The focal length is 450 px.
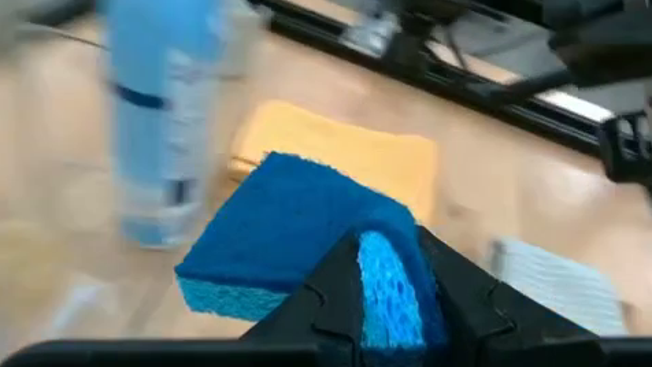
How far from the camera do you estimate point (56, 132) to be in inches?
14.93

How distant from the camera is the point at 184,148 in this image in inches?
10.18

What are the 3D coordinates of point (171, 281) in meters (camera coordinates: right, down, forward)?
(-0.104, 0.066, 0.307)

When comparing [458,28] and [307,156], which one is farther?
[458,28]

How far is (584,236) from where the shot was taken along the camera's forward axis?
0.46 m

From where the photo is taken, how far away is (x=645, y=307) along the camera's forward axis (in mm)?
403

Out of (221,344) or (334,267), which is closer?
(221,344)

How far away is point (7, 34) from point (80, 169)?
20.8 cm

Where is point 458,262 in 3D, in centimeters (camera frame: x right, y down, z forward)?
(2.5, 1.5, 8.4)

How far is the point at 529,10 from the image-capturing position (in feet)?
2.88

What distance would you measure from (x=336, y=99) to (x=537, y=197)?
0.834 feet

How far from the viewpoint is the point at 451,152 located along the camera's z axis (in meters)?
0.51

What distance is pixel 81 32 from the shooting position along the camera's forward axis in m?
0.49

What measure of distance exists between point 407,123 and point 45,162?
0.37 m

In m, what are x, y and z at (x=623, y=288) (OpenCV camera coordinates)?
(0.283, 0.100, 0.414)

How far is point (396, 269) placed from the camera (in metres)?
0.08

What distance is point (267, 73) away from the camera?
1.729 feet

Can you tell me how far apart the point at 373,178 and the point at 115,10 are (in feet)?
0.78

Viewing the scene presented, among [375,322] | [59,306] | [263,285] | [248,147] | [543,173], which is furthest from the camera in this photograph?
[543,173]

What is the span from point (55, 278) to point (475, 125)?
478 mm

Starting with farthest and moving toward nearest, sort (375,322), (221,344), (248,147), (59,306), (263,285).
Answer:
(248,147) > (59,306) > (263,285) > (375,322) > (221,344)

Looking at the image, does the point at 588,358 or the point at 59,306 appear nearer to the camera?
the point at 588,358

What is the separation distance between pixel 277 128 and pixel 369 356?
34.6 cm
